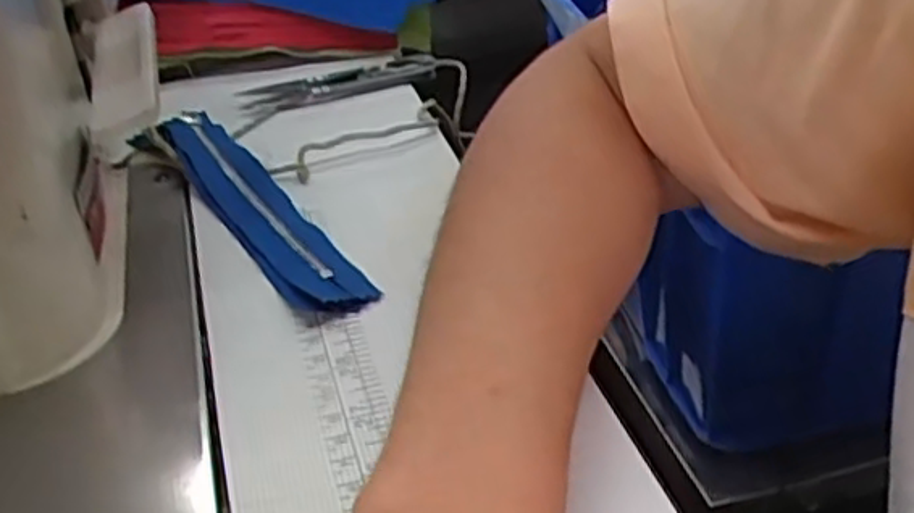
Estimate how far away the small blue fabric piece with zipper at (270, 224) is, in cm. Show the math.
Edges: (163, 120), (355, 311)
True span ≈ 11.4 cm
Span in the image = √((355 − 163)² + (311 − 120)²) = 271 px
Focal length ≈ 970 px
Distance = focal length × true span / span in the image = 970 × 11.4 / 271 = 40.8 cm
